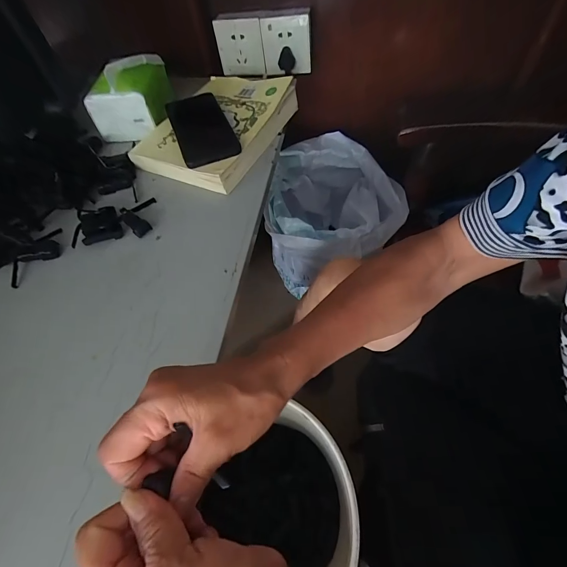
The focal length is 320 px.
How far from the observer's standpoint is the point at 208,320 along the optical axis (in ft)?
1.113

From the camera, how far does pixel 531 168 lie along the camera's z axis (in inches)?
9.04

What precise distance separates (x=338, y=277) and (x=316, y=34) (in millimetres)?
528

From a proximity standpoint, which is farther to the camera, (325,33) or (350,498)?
(325,33)

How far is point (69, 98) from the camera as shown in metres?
0.502

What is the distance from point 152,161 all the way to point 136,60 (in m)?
0.159

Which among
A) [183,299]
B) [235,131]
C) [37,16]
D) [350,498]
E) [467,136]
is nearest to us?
[183,299]

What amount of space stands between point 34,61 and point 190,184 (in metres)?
0.260

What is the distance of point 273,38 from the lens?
23.08 inches

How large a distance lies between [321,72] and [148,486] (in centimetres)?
74.9

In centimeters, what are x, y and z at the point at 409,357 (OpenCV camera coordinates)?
(17.3, 10.2, 43.9)

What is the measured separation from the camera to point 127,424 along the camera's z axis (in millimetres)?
176

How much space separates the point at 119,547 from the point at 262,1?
796 millimetres

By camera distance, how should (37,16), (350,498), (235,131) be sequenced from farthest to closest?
(37,16) → (235,131) → (350,498)

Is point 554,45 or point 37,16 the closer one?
point 554,45

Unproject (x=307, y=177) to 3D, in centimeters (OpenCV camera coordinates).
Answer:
(6.3, -27.2, 82.1)

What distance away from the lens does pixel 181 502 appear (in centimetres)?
18.5

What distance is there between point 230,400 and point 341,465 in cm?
31.4

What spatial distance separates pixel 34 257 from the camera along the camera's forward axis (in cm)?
38.7

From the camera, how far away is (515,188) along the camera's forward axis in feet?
0.769

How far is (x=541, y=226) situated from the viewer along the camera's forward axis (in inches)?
8.87

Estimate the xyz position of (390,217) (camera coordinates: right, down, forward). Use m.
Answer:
(0.207, -0.127, 0.618)

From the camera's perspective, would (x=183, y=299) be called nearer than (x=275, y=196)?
Yes
